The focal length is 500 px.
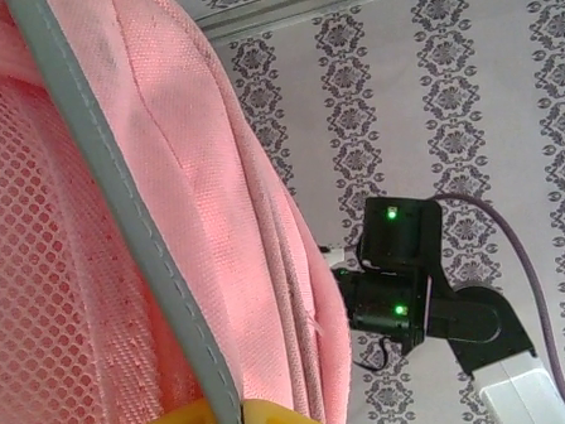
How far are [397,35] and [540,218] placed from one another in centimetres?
31.0

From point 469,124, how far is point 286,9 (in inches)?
12.00

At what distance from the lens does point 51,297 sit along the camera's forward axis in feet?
0.34

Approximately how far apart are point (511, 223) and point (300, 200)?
0.951 ft

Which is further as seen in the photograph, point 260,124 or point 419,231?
point 260,124

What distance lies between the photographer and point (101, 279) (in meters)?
0.10

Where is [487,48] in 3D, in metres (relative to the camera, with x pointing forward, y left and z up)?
(0.685, -0.264, 0.211)

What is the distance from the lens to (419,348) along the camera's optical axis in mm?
734

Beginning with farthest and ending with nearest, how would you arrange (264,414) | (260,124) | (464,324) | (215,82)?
(260,124)
(464,324)
(215,82)
(264,414)

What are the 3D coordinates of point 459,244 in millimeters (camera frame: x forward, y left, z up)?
(710, -243, -45)

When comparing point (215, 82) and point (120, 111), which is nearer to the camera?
point (120, 111)

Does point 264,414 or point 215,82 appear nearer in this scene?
point 264,414

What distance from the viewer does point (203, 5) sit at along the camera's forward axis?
0.72m

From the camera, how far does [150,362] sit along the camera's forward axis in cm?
10.2

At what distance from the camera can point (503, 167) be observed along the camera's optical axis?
27.09 inches

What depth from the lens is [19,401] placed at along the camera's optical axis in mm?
98

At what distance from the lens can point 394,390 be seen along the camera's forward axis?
74.8 centimetres

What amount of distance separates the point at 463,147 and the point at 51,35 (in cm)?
68.0

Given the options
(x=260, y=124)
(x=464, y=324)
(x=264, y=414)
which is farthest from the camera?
(x=260, y=124)

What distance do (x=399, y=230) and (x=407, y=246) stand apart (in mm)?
16

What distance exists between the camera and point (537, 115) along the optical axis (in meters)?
0.67

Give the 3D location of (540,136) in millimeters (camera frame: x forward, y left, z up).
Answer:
(673, -328, 95)

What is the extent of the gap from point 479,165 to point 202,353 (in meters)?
0.68
